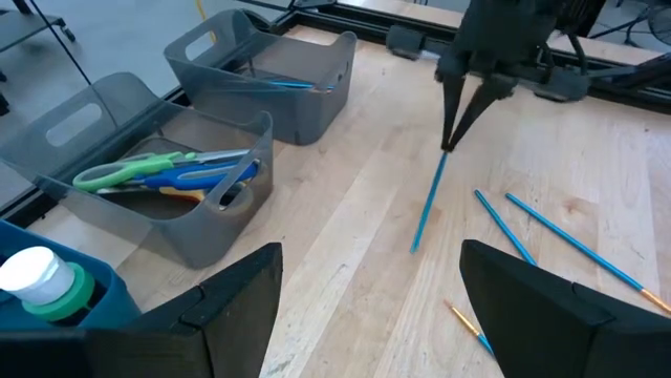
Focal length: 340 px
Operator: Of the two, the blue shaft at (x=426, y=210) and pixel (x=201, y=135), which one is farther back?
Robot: pixel (x=201, y=135)
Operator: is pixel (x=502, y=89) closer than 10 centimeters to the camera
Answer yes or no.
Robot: no
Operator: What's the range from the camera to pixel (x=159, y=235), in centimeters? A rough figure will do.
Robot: about 25 centimeters
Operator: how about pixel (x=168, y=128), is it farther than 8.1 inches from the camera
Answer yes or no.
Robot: yes
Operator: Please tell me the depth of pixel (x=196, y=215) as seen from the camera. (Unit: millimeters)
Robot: about 248 millimeters
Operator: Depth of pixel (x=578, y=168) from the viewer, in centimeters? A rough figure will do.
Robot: about 37 centimeters
